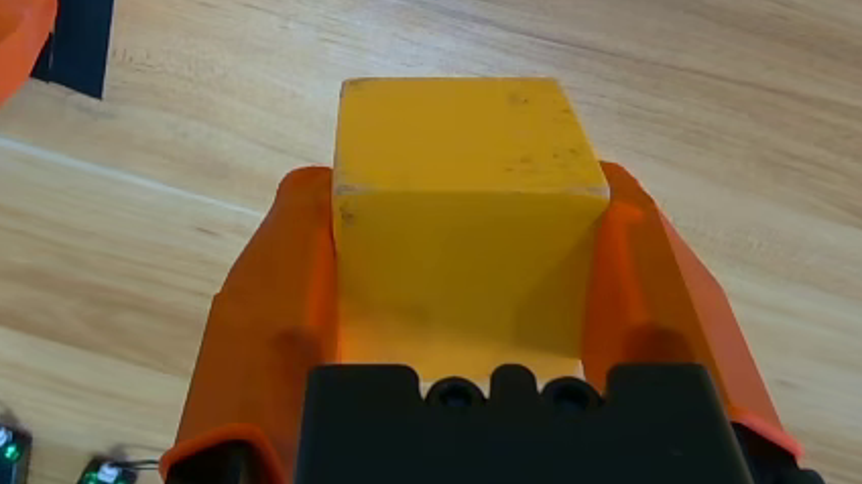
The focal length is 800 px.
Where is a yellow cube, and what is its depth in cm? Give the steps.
Location: (470, 190)
Endpoints: (334, 230), (594, 230)
Apparent size = 594 - 334 = 260 px
Real size ~ 4.0 cm
Distance = focal length * real size / apparent size = 800 * 4.0 / 260 = 12.3 cm
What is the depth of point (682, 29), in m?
0.260
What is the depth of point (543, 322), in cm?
13.4
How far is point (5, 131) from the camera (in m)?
0.299
